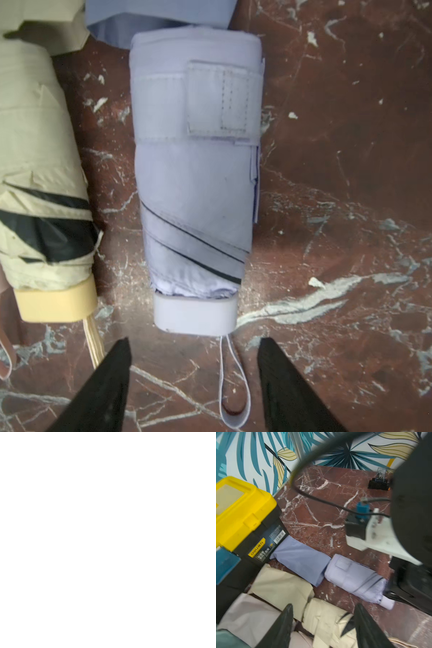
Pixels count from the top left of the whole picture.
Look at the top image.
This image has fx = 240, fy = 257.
Query: For the fingers to point straight at the lilac umbrella near (x=195, y=188), how much horizontal and vertical travel is needed? Reply in plain English.
Result: The offset is 0.0 in right and 1.6 in up.
Query: Would the lilac umbrella near (x=195, y=188) remain out ahead of the end effector after it moves 3 in forward?
Result: nope
